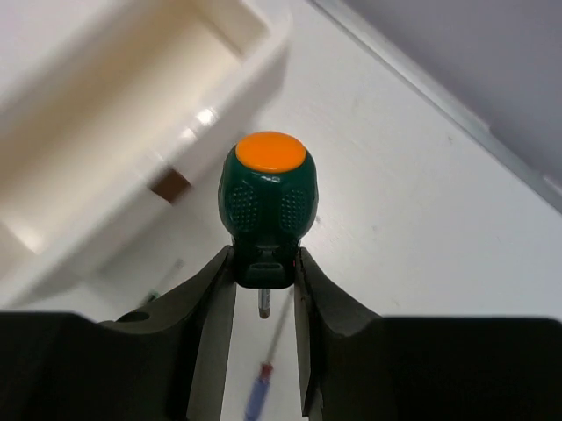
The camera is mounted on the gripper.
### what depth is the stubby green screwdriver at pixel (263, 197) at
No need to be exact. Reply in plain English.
The stubby green screwdriver at pixel (263, 197) lies at roughly 11 cm from the camera.

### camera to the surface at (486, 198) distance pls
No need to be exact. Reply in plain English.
Measured from the camera, the surface at (486, 198) is 45 cm away.

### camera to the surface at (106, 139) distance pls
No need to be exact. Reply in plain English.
The surface at (106, 139) lies at roughly 27 cm from the camera.

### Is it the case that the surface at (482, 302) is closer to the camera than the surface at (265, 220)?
No.

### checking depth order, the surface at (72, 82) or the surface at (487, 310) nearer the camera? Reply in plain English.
Of the surface at (72, 82) and the surface at (487, 310), the shallower in depth is the surface at (72, 82).

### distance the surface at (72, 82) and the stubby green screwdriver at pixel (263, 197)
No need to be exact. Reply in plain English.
The 3D distance between the surface at (72, 82) and the stubby green screwdriver at pixel (263, 197) comes to 20 cm.

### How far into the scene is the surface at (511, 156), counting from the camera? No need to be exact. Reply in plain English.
The range from the camera to the surface at (511, 156) is 46 cm.

